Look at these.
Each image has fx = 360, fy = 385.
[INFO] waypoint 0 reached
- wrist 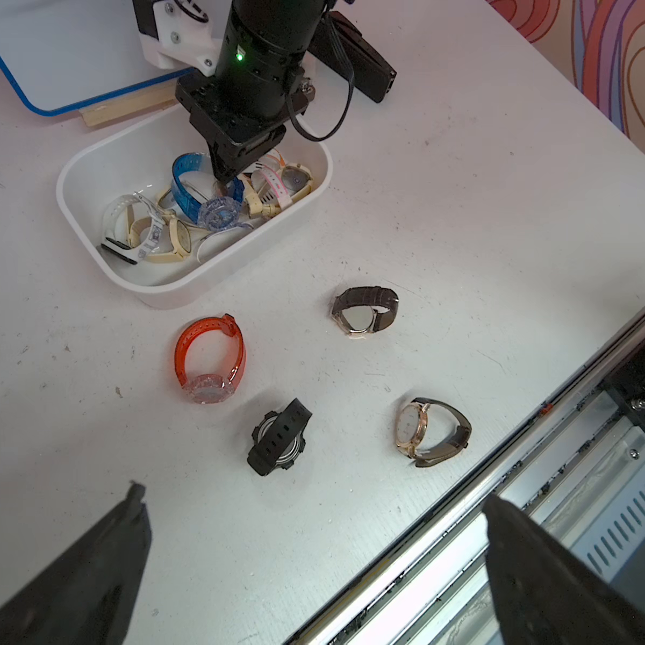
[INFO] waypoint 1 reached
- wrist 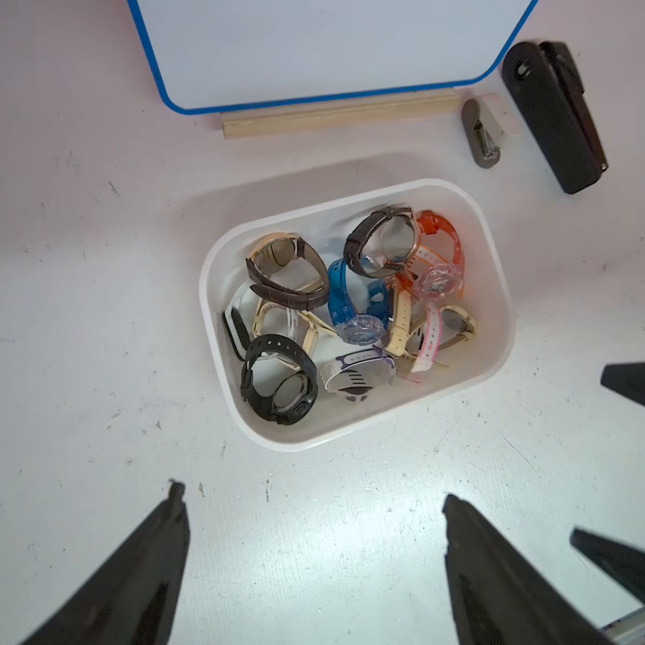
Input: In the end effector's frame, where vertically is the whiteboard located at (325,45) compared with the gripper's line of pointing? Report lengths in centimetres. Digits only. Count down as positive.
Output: -13.6
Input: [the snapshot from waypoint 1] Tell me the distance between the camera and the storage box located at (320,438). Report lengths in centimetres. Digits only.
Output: 26.6
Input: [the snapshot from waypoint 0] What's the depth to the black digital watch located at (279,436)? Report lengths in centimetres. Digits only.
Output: 27.7
